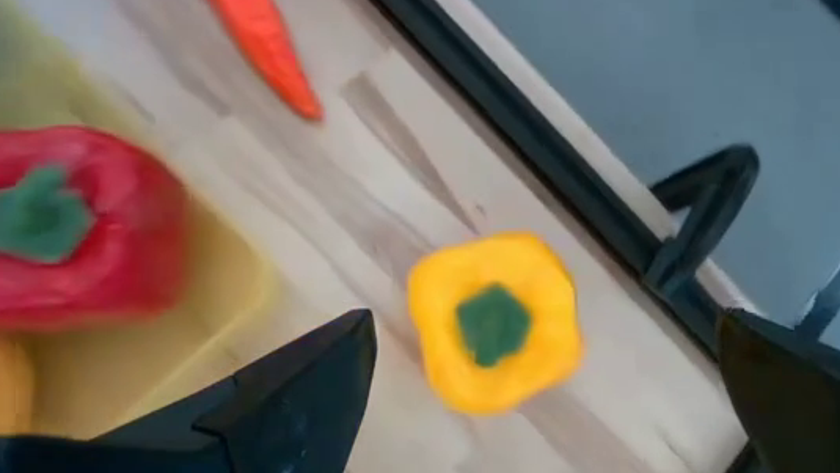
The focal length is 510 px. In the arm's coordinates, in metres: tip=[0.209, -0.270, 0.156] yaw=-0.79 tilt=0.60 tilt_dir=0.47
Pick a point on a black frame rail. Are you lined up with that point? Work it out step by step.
Black frame rail: at (509, 134)
Spot straight below the gripper: (473, 342)
Error right in the image ≈ 0.028 m
Error up in the image ≈ 0.113 m
Image right, in the arm's axes = (cos(yaw), sin(yaw)) = (cos(-0.79), sin(-0.79)) = (0.704, -0.710)
Image up, in the arm's axes = (-sin(yaw), cos(yaw)) = (0.710, 0.704)
Move = error right × image right + error up × image up = 0.028 × (0.704, -0.710) + 0.113 × (0.710, 0.704) = (0.100, 0.060) m
Goal = tip + move = (0.209, -0.270) + (0.100, 0.060) = (0.309, -0.210) m
Distance to move = √(0.100² + 0.060²) = 0.117 m
Lined up (within 0.02 m)? 0.117 ≥ 0.02, so no
